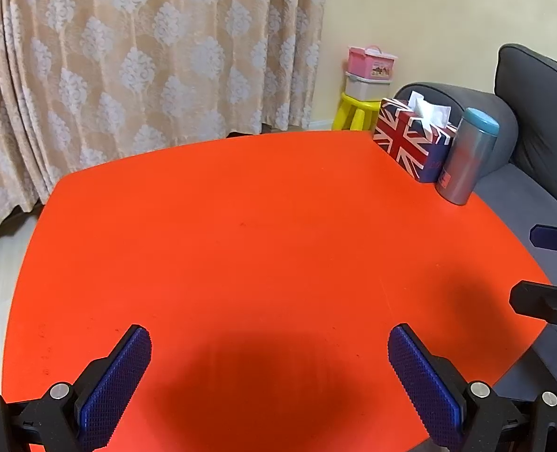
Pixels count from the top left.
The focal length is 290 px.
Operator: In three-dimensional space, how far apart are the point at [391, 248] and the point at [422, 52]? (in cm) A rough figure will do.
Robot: 146 centimeters
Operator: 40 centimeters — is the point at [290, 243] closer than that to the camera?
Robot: yes
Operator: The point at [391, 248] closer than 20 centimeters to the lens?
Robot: no
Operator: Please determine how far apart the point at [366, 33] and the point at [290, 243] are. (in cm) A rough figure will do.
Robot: 144 centimeters
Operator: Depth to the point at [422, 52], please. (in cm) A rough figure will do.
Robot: 122 centimeters
